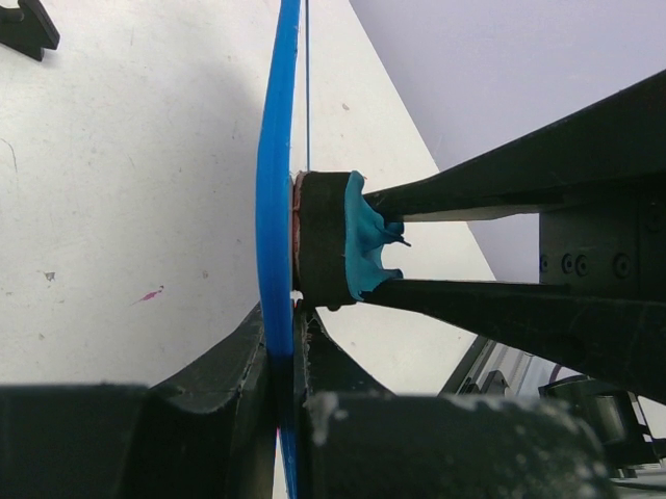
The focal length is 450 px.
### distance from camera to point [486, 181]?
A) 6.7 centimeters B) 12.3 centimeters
B)

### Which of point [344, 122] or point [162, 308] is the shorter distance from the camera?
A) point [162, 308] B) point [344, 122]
A)

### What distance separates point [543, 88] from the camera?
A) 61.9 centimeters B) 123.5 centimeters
A)

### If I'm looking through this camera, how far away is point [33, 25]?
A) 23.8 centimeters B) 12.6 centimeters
A)

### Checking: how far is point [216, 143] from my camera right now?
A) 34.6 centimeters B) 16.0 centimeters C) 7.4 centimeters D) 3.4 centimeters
A)

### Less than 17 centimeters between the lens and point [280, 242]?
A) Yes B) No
A)

